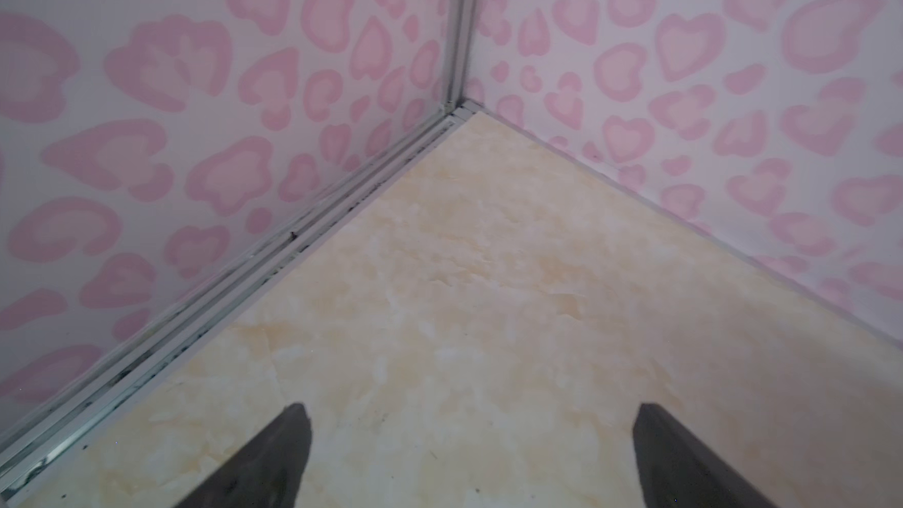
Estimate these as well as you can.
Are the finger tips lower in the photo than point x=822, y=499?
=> no
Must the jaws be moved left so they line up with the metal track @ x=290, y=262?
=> yes
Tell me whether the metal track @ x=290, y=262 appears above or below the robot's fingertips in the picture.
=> above
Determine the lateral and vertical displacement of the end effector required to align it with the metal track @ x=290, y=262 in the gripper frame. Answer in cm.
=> 19.7 centimeters to the left and 11.0 centimeters down
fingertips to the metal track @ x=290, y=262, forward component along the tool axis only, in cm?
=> 24.9 centimeters
